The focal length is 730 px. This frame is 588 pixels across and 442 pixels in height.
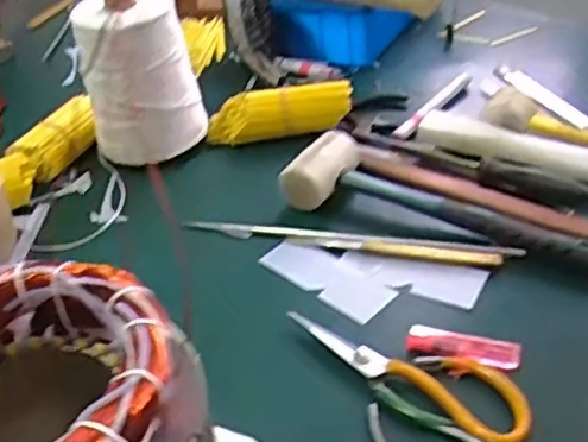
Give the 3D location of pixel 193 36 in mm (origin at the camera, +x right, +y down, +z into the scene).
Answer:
(-149, -273, 1071)

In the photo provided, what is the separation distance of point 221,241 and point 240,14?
366 millimetres

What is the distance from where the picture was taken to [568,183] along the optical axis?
64.8 cm

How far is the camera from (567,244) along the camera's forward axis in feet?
1.920

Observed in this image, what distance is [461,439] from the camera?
18.66 inches

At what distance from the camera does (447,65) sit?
95.1 cm

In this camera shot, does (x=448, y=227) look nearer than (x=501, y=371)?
No

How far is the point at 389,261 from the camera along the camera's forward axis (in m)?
0.618

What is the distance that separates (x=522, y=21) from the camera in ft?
3.205

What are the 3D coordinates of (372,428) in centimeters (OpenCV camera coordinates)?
(5.2, 13.7, 48.4)

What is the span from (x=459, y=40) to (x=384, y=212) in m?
0.399

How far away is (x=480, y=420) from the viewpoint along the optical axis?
48.3 centimetres

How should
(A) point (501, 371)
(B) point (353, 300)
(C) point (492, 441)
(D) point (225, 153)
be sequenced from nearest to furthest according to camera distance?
(C) point (492, 441) → (A) point (501, 371) → (B) point (353, 300) → (D) point (225, 153)

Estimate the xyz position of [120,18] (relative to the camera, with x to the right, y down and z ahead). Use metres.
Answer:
(-0.168, -0.196, 0.700)

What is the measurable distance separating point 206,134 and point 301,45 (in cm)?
20.1

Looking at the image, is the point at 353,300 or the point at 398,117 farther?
the point at 398,117

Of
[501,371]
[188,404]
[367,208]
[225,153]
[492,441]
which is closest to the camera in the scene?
[188,404]

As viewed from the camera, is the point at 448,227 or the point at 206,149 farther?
the point at 206,149

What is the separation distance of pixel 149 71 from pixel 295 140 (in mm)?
167

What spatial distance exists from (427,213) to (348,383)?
0.619 feet

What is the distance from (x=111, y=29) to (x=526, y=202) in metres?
0.423

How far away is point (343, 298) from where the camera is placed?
0.589 metres

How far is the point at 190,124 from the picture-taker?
0.788 m
